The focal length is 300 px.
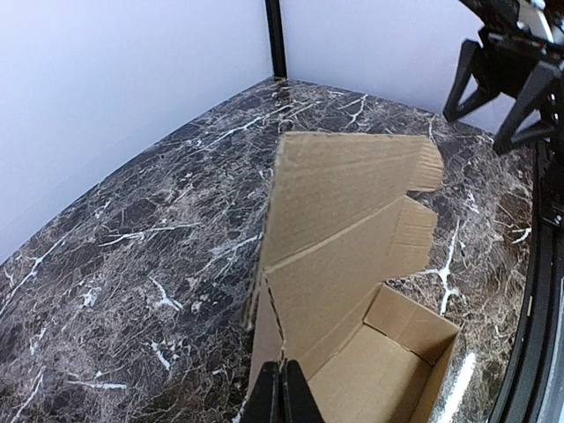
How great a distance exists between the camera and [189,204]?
45.2cm

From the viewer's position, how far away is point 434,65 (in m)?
0.583

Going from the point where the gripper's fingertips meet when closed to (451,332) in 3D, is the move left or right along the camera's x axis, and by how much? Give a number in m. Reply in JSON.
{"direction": "right", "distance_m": 0.155}

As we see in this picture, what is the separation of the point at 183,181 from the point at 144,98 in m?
0.245

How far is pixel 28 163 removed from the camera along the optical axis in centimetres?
42.5

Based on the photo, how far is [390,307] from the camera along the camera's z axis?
262 mm

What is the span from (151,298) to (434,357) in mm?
320

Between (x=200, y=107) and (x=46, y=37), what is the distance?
16.30 inches

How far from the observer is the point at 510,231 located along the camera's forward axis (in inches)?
13.34

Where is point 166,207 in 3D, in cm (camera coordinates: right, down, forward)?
(-17.0, -0.8, 45.4)

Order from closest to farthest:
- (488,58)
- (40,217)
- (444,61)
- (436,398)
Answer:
(436,398), (488,58), (40,217), (444,61)

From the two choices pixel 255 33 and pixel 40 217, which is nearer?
pixel 40 217

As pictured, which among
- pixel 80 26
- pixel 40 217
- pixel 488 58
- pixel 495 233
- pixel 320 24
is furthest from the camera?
pixel 320 24

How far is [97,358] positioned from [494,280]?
1.578ft

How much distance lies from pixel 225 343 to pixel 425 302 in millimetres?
219

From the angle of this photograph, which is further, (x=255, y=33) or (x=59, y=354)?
(x=255, y=33)

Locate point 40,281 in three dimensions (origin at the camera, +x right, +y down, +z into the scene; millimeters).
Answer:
(-366, 108, 367)

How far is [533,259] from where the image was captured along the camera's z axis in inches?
11.80

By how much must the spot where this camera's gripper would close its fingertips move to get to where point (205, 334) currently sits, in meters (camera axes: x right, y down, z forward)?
(-0.076, 0.076, 0.207)

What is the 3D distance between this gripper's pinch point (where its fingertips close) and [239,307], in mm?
237

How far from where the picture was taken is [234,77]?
76.1cm

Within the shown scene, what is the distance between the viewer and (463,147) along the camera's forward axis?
48.7 centimetres

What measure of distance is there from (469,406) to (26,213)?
73.1 cm

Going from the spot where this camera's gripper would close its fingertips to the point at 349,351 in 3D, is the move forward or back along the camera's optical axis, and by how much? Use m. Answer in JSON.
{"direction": "forward", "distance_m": 0.168}

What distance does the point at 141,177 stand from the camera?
52.3 cm

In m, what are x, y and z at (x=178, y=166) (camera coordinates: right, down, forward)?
(-0.176, -0.084, 0.531)
